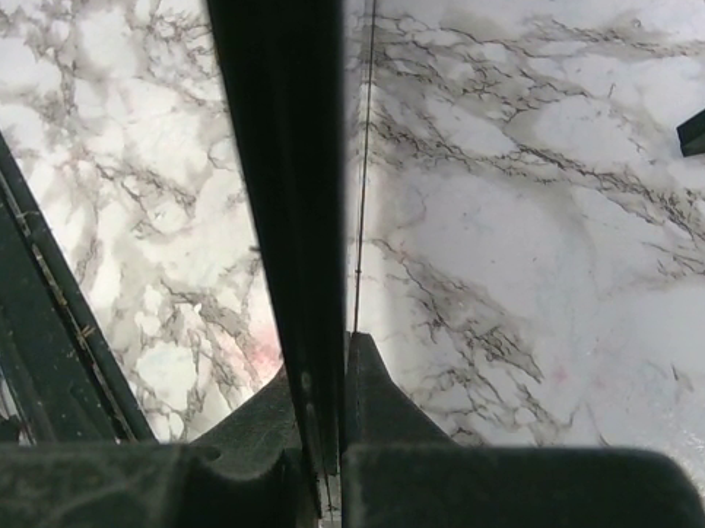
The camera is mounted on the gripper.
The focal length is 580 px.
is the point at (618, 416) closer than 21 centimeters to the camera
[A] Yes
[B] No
B
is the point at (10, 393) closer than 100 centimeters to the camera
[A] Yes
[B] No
A
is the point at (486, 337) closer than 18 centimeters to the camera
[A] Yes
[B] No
B
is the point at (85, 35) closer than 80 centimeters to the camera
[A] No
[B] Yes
B
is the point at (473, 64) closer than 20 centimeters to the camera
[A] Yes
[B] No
B
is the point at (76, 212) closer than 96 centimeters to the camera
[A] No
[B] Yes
B
